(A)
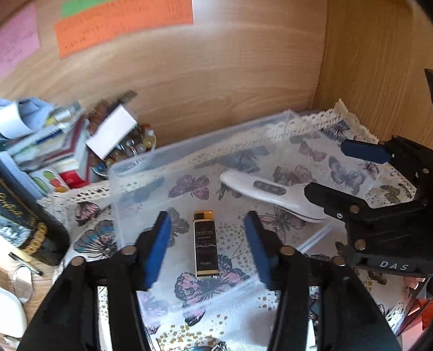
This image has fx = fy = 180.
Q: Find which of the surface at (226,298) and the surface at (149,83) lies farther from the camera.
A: surface at (149,83)
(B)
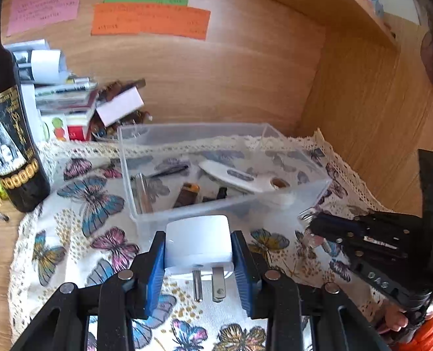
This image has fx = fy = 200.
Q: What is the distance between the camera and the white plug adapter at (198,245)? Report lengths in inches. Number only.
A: 3.8
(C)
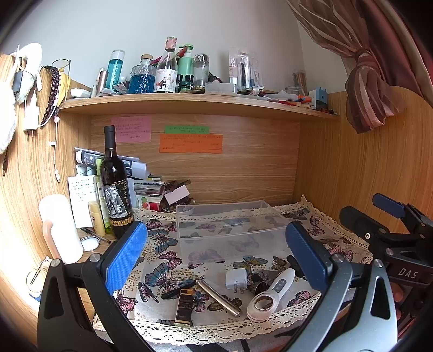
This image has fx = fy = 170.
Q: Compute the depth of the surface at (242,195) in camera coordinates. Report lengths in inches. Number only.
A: 24.0
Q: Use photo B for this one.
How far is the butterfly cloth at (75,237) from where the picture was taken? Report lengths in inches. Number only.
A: 6.8
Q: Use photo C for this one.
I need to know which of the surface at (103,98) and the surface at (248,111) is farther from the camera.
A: surface at (248,111)
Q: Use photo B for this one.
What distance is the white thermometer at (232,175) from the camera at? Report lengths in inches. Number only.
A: 11.5
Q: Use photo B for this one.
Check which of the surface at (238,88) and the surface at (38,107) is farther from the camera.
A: surface at (238,88)
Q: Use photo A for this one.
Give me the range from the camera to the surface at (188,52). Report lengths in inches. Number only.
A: 9.1
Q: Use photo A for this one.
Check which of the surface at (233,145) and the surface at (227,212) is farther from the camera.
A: surface at (233,145)
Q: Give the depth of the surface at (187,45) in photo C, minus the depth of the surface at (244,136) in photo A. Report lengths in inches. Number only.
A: 3.7
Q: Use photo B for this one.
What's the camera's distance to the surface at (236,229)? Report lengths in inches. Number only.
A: 9.5
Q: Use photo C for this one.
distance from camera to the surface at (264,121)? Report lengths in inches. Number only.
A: 21.9
